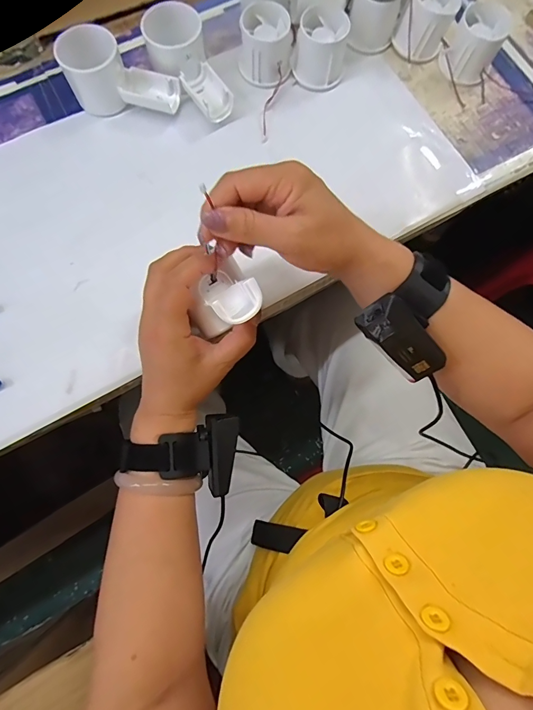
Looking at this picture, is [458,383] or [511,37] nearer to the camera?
[458,383]

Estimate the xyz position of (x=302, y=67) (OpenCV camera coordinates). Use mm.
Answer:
(39, -311, 423)

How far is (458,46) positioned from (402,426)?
43.0cm

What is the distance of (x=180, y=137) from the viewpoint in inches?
16.50

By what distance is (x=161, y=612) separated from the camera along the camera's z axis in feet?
0.889

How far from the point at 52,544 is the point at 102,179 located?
0.908 meters

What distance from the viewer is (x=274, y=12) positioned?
1.325 feet

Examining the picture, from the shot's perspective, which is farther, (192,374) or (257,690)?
(192,374)

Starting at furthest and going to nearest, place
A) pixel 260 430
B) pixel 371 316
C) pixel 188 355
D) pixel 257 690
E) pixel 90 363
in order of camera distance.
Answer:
1. pixel 260 430
2. pixel 90 363
3. pixel 188 355
4. pixel 371 316
5. pixel 257 690

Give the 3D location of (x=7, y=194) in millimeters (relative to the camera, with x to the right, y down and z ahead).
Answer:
(-260, -162, 392)

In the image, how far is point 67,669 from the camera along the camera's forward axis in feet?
1.028

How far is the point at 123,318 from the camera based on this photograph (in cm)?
37.4

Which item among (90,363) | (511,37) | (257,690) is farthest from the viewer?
(511,37)

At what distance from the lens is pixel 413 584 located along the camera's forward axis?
201mm

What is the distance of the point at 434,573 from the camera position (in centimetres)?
20.4

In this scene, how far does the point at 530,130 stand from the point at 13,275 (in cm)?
55.8

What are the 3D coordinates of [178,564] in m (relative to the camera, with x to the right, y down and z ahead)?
(-0.065, 0.156, 0.290)

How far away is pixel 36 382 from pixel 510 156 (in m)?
0.531

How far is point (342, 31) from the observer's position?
1.313 feet

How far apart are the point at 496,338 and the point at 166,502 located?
0.283 metres

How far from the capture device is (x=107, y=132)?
412 mm

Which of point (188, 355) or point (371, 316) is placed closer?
point (371, 316)

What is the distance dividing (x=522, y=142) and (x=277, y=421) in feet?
2.673
